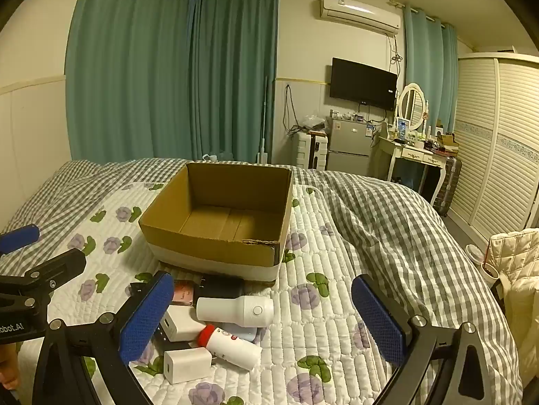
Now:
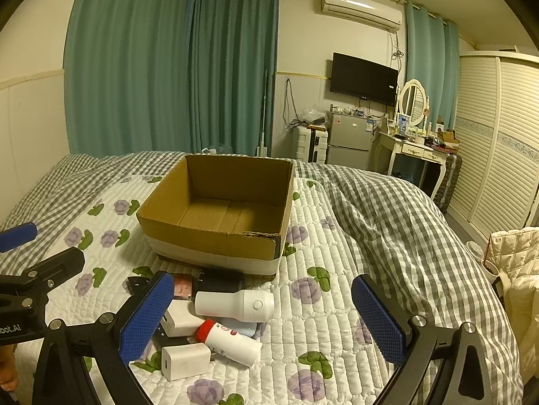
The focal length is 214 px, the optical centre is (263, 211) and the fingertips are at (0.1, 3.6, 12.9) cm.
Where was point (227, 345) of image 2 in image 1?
[228, 349]
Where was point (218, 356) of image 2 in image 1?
[219, 360]
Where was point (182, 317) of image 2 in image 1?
[184, 323]
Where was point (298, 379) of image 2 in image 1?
[297, 382]
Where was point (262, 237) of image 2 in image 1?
[261, 245]
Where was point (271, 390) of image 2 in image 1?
[271, 394]
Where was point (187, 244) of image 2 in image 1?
[189, 251]
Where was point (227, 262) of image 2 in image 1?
[228, 269]
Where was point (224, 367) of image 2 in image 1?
[224, 370]
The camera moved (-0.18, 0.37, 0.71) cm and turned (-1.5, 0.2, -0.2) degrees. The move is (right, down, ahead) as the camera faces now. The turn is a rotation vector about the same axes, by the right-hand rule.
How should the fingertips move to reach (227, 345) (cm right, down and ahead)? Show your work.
Match in image 1: (228, 349)
Lens distortion: too large to triangulate
Depth ≈ 20.8 cm
Right of the camera ≈ -4.1 cm
Down from the camera ≈ 15.3 cm
From the fingertips = (right, down, depth) - fingertips = (-4.1, 15.3, 20.8) - (0.1, 3.6, 12.9) = (-4.2, 11.7, 7.9) cm
Between the fingers? no
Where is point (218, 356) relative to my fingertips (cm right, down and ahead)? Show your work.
Match in image 1: (219, 360)
Lens distortion: too large to triangulate
Depth ≈ 21.7 cm
Right of the camera ≈ -5.6 cm
Down from the camera ≈ 17.9 cm
From the fingertips = (right, down, depth) - fingertips = (-5.6, 17.9, 21.7) - (0.1, 3.6, 12.9) = (-5.7, 14.3, 8.8) cm
Between the fingers? no
